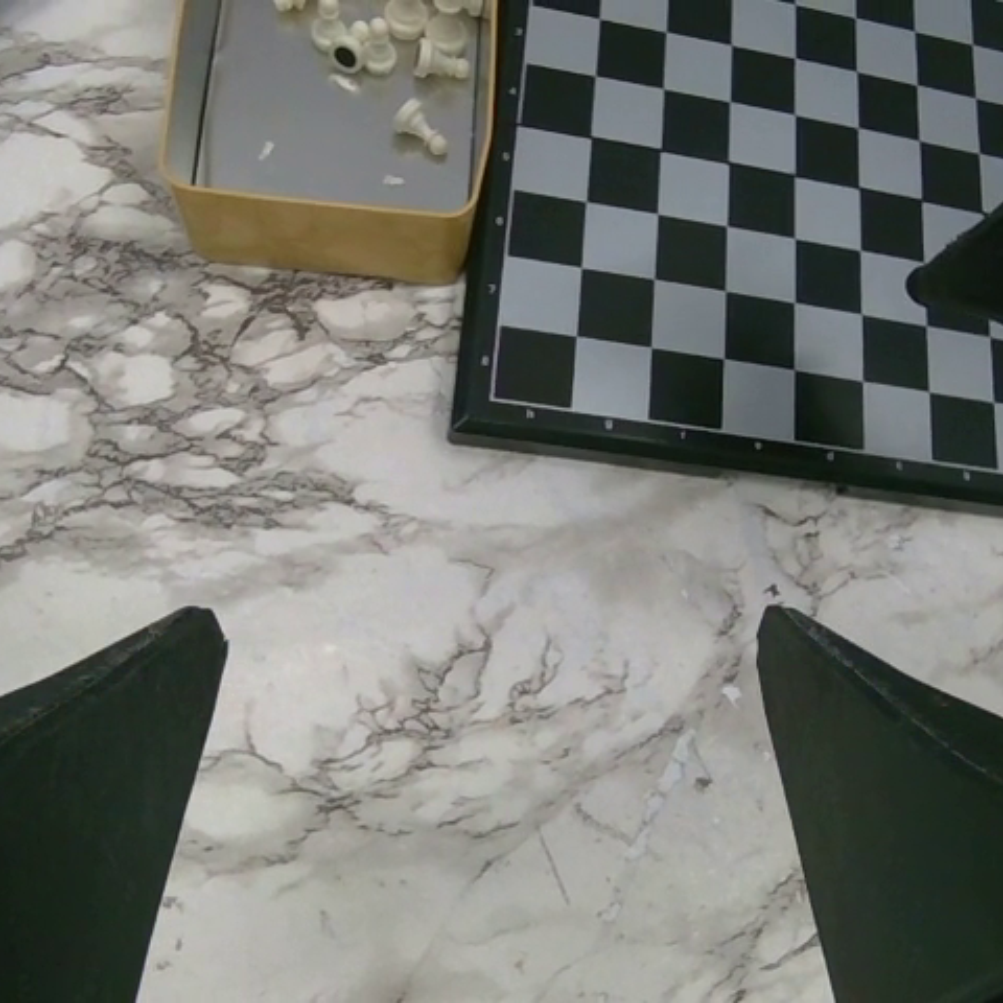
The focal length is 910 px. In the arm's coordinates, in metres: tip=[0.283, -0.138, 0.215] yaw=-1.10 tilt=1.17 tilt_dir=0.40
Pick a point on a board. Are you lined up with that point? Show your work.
Board: pixel (753, 147)
Spot straight below the gripper: (417, 718)
Error right in the picture ~ 0.140 m
Error up in the picture ~ 0.252 m
Picture right, in the arm's axes = (cos(yaw), sin(yaw)) = (cos(-1.10), sin(-1.10)) = (0.454, -0.891)
Picture up, in the arm's axes = (-sin(yaw), cos(yaw)) = (0.891, 0.454)
Move = error right * picture right + error up * picture up = 0.140 * (0.454, -0.891) + 0.252 * (0.891, 0.454) = (0.288, -0.010) m
Goal = tip + move = (0.283, -0.138) + (0.288, -0.010) = (0.571, -0.148) m
Distance to move = sqrt(0.288**2 + (-0.010)**2) = 0.288 m
Lined up (within 0.02 m)? 0.288 >= 0.02, so no
